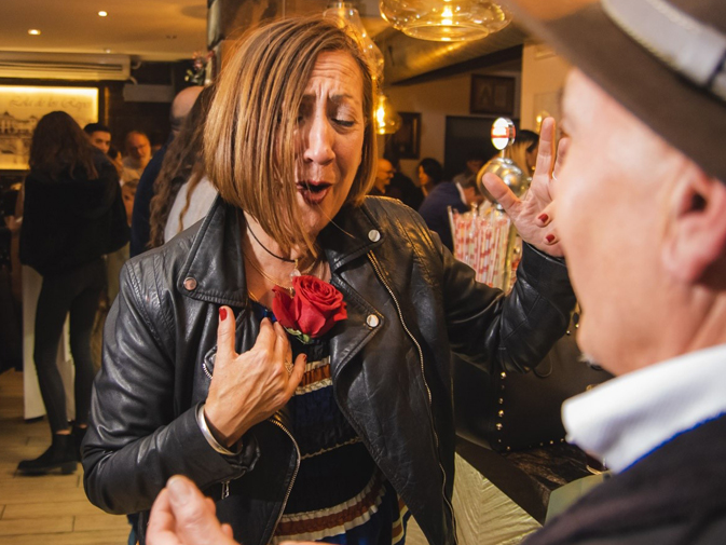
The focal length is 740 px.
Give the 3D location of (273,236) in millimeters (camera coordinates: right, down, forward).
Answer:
(-159, -63, 1310)

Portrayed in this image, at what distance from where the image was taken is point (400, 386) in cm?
127

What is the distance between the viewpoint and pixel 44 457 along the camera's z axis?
3.87 meters

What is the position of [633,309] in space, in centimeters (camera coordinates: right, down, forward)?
(20, 3, 53)

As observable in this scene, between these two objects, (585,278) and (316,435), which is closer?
(585,278)

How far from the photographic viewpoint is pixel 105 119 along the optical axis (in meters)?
12.1

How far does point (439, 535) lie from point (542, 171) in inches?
26.8

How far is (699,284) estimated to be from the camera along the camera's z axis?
493mm

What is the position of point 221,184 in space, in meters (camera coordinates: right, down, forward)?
(-0.25, -0.15, 1.29)

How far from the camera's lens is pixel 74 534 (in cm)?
322

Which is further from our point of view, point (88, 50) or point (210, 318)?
point (88, 50)

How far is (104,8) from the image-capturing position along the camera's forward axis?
7.93 metres

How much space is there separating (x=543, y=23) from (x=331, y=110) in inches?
31.1

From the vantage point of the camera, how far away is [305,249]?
137 centimetres

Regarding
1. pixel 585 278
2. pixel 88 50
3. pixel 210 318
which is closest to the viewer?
pixel 585 278

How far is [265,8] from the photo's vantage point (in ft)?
17.4

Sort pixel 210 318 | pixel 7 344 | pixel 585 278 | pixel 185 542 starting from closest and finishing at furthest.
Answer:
pixel 585 278 → pixel 185 542 → pixel 210 318 → pixel 7 344

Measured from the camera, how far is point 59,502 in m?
3.52

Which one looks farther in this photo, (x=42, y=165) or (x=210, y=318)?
(x=42, y=165)

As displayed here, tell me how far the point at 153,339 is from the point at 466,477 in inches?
42.6

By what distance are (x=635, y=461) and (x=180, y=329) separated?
0.87 m

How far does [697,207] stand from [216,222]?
37.6 inches

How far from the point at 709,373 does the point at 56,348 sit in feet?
12.5
